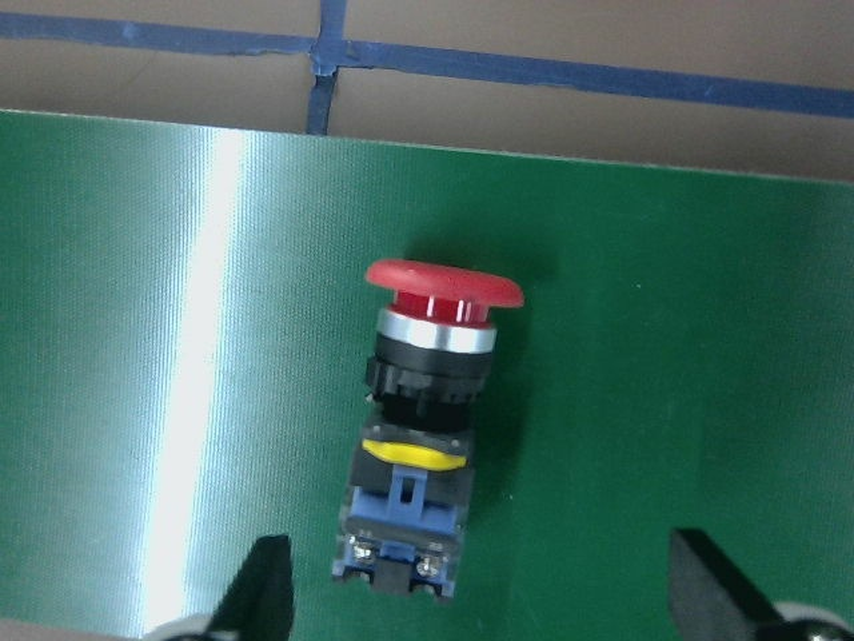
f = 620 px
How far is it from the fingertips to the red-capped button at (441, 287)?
3 inches

